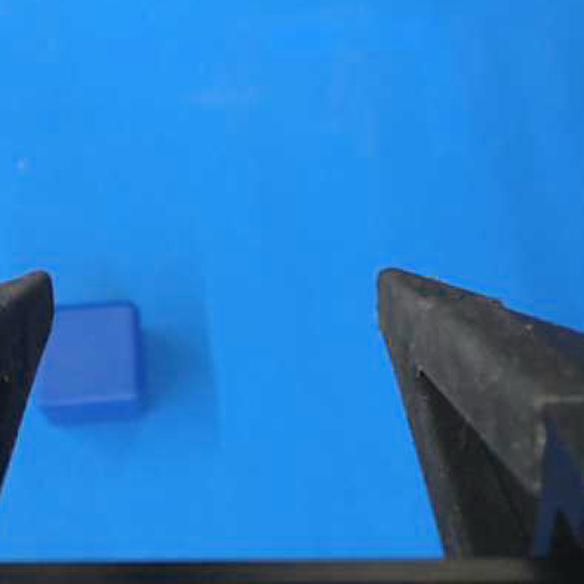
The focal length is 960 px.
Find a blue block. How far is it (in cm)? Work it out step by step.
Pixel: (92, 368)
Edge pixels: (86, 305), (93, 419)
Size in pixels = √((93 − 86)² + (419 − 305)²) = 114 px
Real size ≈ 4.7 cm
Depth = focal length × real size / size in pixels = 960 × 4.7 / 114 = 39.6 cm
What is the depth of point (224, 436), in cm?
40.5
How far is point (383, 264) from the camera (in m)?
0.43
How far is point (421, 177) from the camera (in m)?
0.45
